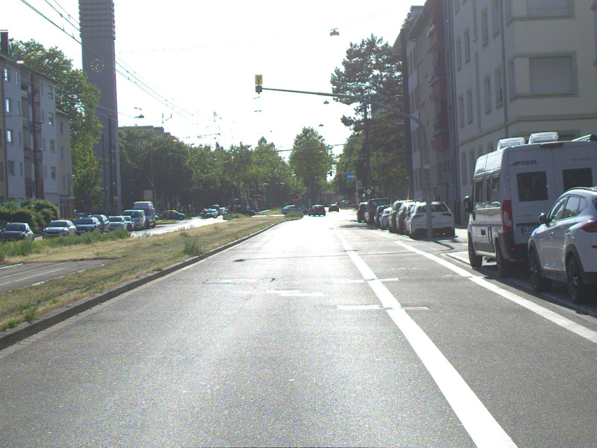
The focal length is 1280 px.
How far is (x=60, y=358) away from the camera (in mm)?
12633

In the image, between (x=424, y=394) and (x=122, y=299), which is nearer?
(x=424, y=394)

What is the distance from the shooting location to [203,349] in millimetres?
13482

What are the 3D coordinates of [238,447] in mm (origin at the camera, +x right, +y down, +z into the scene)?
(-373, 1382, 7960)

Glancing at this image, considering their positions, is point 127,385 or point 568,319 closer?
point 127,385

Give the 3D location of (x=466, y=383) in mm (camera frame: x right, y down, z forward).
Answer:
(1439, 1355, 10982)

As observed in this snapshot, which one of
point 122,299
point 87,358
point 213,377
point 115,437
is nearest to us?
point 115,437

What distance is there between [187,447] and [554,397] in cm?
338

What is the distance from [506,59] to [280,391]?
4825 cm

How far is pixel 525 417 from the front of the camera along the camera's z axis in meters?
9.18

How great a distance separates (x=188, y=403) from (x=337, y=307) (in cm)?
928

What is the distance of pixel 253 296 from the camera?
2125cm

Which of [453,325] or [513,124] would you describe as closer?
[453,325]

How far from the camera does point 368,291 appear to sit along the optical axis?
73.8 feet

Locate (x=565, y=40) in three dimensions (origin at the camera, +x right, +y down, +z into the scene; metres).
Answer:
(10.60, -7.26, 50.96)

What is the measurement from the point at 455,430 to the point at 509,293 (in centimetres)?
1344

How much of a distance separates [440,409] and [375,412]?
1.64ft

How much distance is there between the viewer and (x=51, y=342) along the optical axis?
1429cm

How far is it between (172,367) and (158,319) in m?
5.08

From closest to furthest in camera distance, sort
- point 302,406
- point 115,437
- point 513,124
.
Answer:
1. point 115,437
2. point 302,406
3. point 513,124

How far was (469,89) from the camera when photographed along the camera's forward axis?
72.0 metres

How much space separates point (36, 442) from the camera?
8.24m

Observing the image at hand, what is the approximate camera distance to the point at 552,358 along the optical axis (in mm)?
12758
